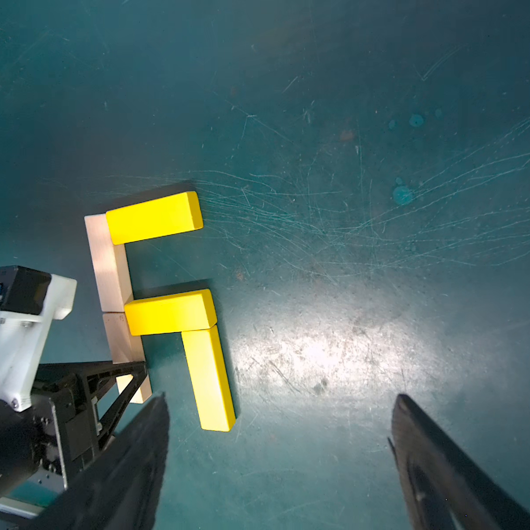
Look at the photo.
**Which side of the fingers is the yellow bar near x=166, y=216 on, and how far over in centimetres?**
9.0 centimetres to the left

**on the wrist cam picture how far up or down is the yellow bar near x=166, y=216 from where the fingers aim
[centimetres]**
0.6 centimetres up

**What's the approach-axis offset to the yellow bar near x=166, y=216 from the fingertips in centimetres?**
about 17.3 centimetres

